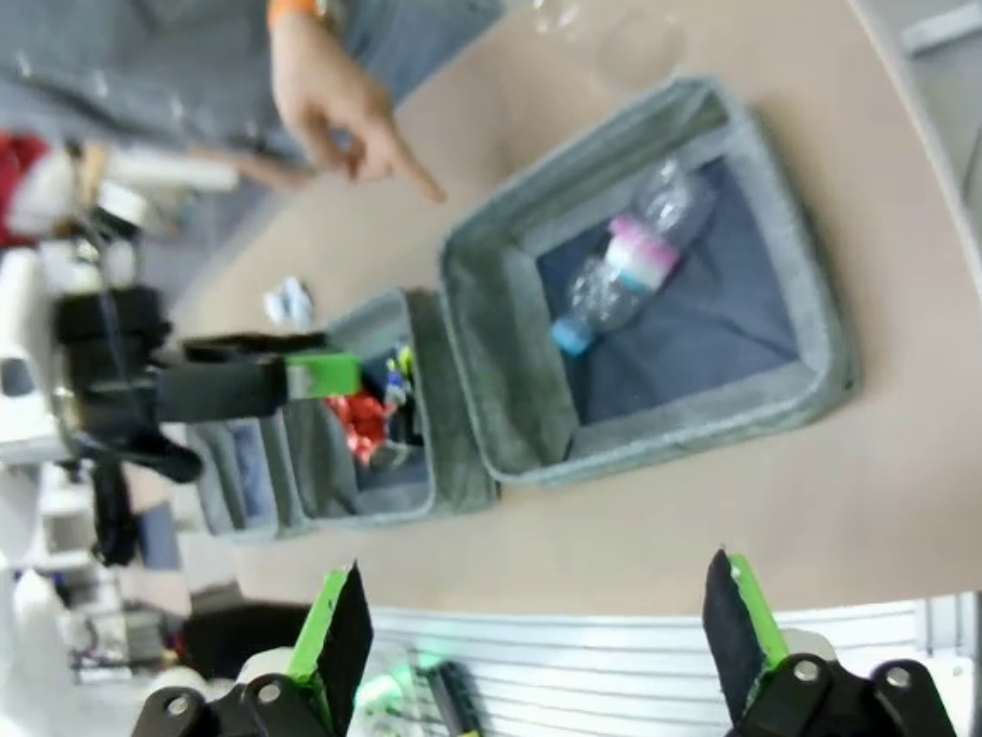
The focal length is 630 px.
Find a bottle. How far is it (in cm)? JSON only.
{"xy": [671, 206], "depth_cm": 41.7}
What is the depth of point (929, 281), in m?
0.327
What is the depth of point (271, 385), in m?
0.304
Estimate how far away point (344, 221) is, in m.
0.779
